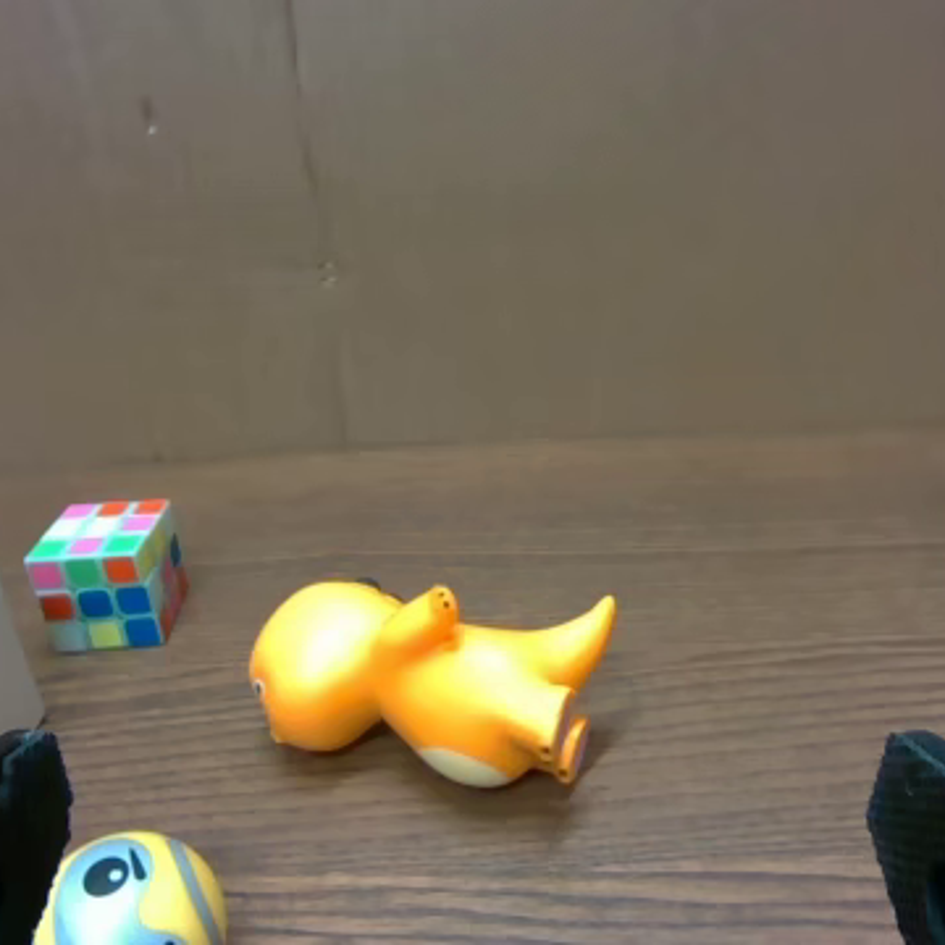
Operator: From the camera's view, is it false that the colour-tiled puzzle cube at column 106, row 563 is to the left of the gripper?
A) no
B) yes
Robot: A) no
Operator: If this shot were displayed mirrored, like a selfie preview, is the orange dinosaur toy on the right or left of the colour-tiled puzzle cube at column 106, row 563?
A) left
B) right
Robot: A) left
